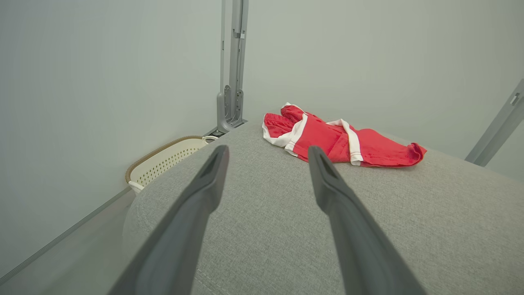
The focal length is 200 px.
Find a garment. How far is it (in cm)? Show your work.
Location: (297, 130)
Endpoints: (263, 121), (407, 165)
Size in the image = sqrt((407 - 263)^2 + (165 - 121)^2) = 151 px
Physical size: about 25.9 cm
Distance = focal length * physical size / size in the image = 200 * 25.9 / 151 = 34.3 cm
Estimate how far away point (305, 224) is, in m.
0.23
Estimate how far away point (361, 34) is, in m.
0.65
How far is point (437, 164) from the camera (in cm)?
36.4
